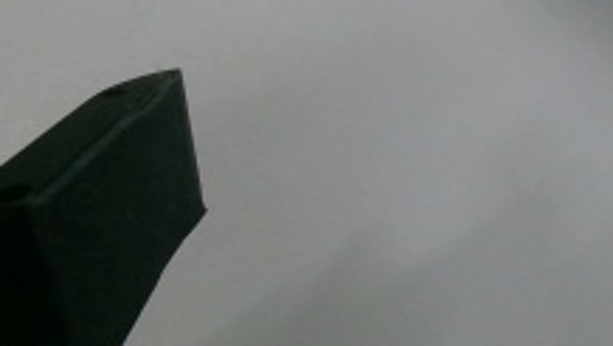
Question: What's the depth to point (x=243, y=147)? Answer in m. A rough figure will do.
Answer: 0.16 meters.

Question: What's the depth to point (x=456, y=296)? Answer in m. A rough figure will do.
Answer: 0.14 meters.

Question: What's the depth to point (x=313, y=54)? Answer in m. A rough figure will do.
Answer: 0.17 meters.

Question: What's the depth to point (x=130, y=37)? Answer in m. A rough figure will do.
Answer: 0.18 meters.

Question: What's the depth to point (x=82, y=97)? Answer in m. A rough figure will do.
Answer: 0.17 meters.

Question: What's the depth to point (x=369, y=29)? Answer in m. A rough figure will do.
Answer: 0.18 meters.

